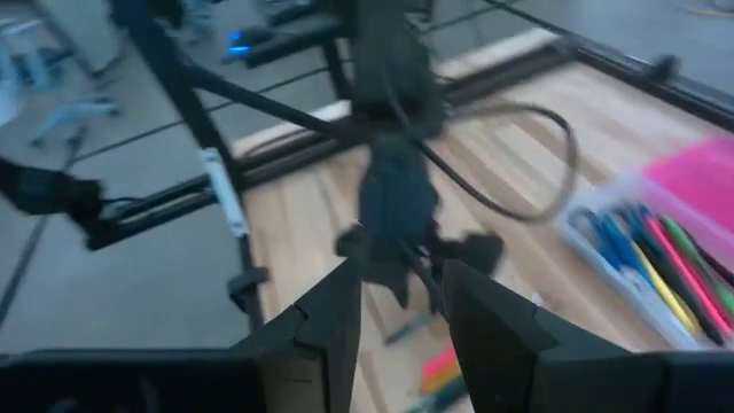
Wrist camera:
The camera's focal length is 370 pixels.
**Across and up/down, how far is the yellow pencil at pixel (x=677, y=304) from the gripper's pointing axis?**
31.3 centimetres to the right; 17.2 centimetres down

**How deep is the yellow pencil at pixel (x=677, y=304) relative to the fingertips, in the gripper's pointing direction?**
~22.9 centimetres

